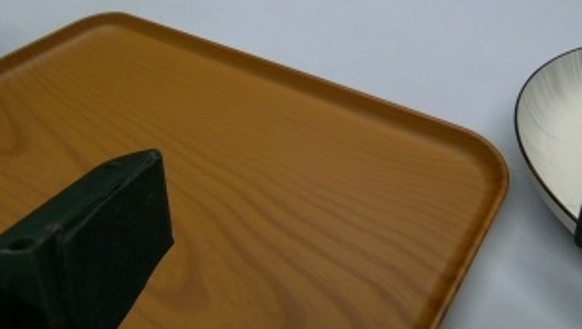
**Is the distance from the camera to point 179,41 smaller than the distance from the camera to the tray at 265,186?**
No

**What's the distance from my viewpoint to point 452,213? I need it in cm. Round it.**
19 cm

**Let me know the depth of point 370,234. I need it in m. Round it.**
0.20 m

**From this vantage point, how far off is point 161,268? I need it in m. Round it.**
0.20 m

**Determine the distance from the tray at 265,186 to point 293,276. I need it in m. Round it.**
0.06 m

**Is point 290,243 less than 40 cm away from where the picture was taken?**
Yes

